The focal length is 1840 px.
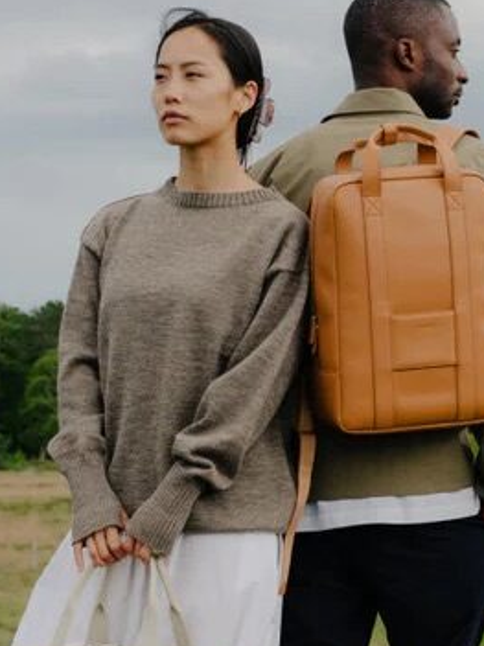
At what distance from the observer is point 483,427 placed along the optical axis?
443cm

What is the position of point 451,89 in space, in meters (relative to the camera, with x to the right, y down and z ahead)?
(0.54, -0.60, 4.73)

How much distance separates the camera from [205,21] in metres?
4.51

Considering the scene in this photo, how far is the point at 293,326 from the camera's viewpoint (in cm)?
424

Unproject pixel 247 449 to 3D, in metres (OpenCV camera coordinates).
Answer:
(0.01, 0.29, 4.22)

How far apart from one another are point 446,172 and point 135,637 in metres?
1.30

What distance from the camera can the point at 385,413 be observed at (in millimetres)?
4196

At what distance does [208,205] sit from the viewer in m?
4.41

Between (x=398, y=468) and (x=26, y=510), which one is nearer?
(x=398, y=468)

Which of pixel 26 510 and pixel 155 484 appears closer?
pixel 155 484

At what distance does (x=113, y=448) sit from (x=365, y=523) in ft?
2.08

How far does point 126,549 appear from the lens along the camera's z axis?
13.8 ft

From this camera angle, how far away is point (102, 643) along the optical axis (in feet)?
14.0

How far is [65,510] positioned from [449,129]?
186ft

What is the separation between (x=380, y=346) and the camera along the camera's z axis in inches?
165

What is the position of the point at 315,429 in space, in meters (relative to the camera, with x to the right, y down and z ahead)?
(0.18, 0.26, 4.41)

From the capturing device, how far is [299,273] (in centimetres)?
429

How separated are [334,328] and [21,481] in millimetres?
71319

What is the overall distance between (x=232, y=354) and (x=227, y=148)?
52cm

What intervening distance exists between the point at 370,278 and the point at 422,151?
358 mm

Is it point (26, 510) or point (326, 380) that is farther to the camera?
point (26, 510)
